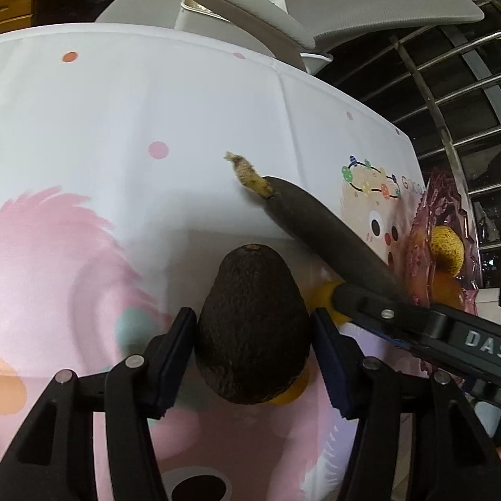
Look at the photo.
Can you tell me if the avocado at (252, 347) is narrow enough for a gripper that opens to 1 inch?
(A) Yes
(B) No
(B) No
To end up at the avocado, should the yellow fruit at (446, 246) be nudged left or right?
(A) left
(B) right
(A) left
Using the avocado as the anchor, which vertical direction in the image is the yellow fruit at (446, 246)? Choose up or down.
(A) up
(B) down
(A) up
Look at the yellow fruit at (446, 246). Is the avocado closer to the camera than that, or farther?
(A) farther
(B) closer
(B) closer
